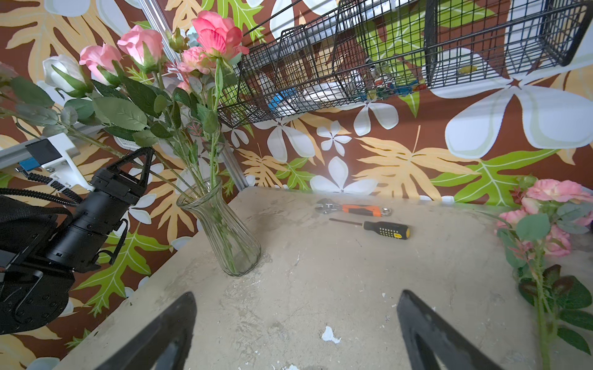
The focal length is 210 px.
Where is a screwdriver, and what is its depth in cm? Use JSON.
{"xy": [388, 229], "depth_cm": 42.9}
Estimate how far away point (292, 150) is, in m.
0.671
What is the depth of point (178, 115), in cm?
37.6
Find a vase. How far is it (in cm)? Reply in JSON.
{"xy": [235, 245], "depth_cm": 48.0}
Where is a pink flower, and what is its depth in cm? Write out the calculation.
Pixel: (219, 35)
Endpoints: (199, 42), (237, 27)
Span in pixels = sqrt((237 - 199)^2 + (42 - 27)^2) = 41 px
Real span: about 6.0 cm
Depth = focal length * real span / span in pixels = 210 * 6.0 / 41 = 30.7 cm
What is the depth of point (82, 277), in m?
0.551
